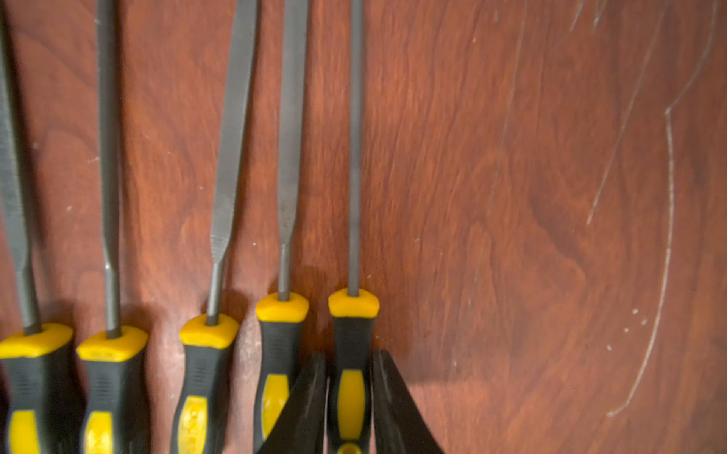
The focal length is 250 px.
**Question:** From where this photo was taken, how far away is point x=173, y=177? Round it.
**Answer:** 8 cm.

**Question:** Give the depth of point x=216, y=31 relative to the camera. Round it.
**Answer:** 8 cm.

**Question:** What's the as-the-crow-flies distance from point x=173, y=177 to point x=330, y=34? Round it.
**Answer:** 7 cm.

**Question:** Guess how far point x=201, y=296 is from the lens. Round it.
**Answer:** 9 cm.

**Question:** how far apart point x=272, y=148 and point x=201, y=296
Round it.
**Answer:** 5 cm.

**Question:** How far away does point x=272, y=148 sit from the point where this was shot? Round it.
**Answer:** 8 cm.

